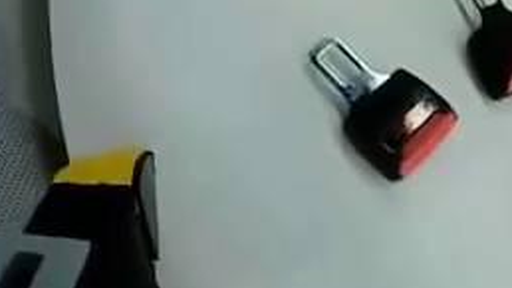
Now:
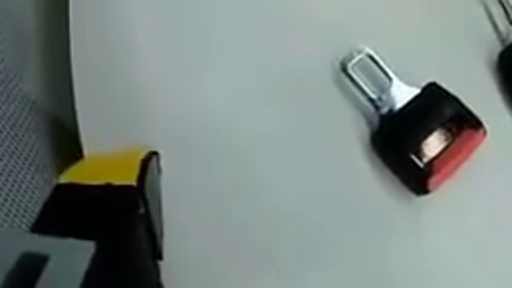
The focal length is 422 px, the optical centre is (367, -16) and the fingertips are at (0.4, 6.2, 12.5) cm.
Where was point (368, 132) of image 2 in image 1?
[339, 120]
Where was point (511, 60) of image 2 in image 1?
[479, 45]
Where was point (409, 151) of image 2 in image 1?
[380, 138]
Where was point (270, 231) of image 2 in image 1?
[251, 222]
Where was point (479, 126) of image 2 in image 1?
[449, 111]
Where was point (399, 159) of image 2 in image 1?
[371, 146]
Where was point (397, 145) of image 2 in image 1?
[369, 133]
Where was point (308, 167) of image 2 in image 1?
[284, 157]
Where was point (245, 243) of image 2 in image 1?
[228, 235]
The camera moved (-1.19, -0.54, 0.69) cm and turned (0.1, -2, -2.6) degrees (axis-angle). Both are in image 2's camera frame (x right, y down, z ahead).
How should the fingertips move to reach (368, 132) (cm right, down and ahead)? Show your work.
In image 1: (339, 120)
Lens distortion: too large to triangulate
Estimated depth ≈ 23.5 cm
Right of the camera ≈ 0.0 cm
Down from the camera ≈ 8.6 cm
From the fingertips = (right, down, depth) - fingertips = (0.0, 8.6, 23.5) - (0.4, 6.2, 12.5) = (-0.4, 2.4, 11.0) cm
Would the fingertips close on that exact spot? no
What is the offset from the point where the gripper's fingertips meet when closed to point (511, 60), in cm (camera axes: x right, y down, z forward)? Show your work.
In image 1: (479, 45)
Lens distortion: too large to triangulate
Estimated depth ≈ 25.6 cm
Right of the camera ≈ 9.2 cm
Down from the camera ≈ 4.9 cm
From the fingertips = (right, down, depth) - fingertips = (9.2, 4.9, 25.6) - (0.4, 6.2, 12.5) = (8.8, -1.3, 13.1) cm
Would the fingertips close on that exact spot? no
